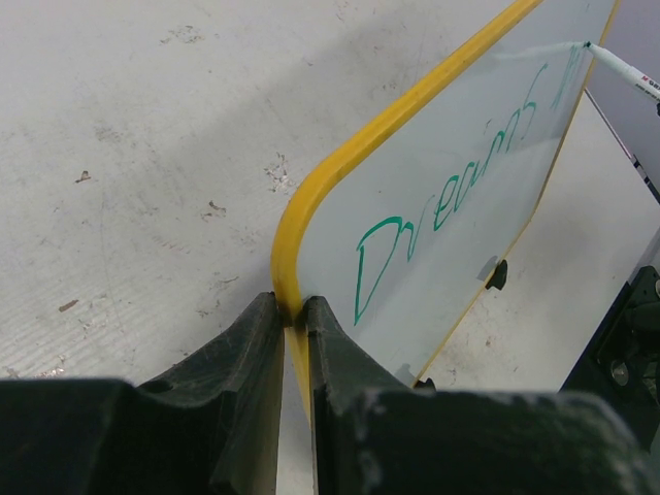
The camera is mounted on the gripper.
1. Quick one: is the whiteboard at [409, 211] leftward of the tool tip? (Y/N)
N
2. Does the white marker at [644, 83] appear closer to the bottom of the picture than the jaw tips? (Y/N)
N
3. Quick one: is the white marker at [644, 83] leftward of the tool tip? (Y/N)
N
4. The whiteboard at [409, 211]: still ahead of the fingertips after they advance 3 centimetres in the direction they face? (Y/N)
Y
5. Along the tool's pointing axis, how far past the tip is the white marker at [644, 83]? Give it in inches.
7.6 inches
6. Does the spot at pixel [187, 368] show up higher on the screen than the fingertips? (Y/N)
N
